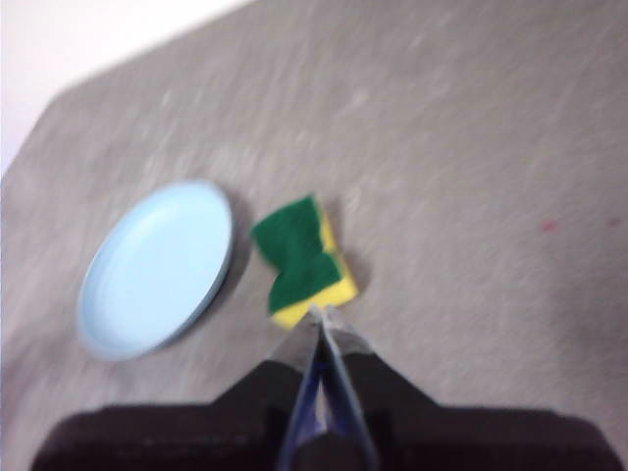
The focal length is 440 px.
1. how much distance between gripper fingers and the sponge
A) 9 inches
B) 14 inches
A) 9 inches
